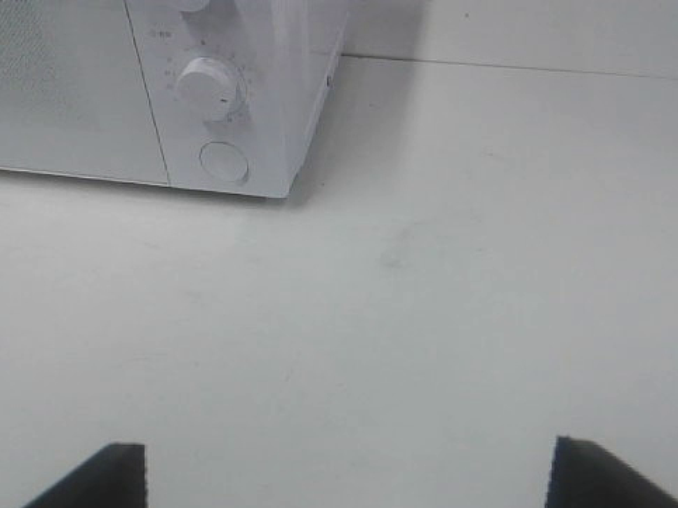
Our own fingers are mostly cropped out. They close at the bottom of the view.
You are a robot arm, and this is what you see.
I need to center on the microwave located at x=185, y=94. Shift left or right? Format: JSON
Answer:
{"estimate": "left"}
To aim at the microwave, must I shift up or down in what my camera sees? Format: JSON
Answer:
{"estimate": "up"}
